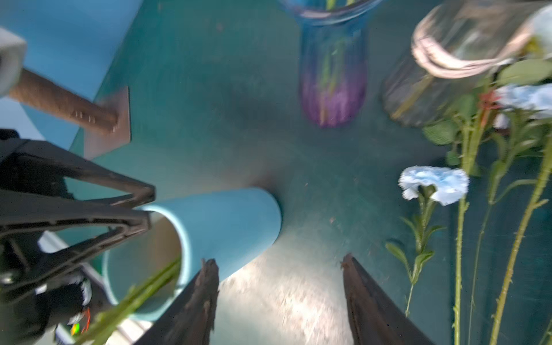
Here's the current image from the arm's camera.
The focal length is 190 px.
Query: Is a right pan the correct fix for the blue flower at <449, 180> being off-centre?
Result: yes
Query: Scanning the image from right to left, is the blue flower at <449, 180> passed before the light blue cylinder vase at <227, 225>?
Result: yes
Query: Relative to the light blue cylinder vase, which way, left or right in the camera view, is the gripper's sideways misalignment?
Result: right
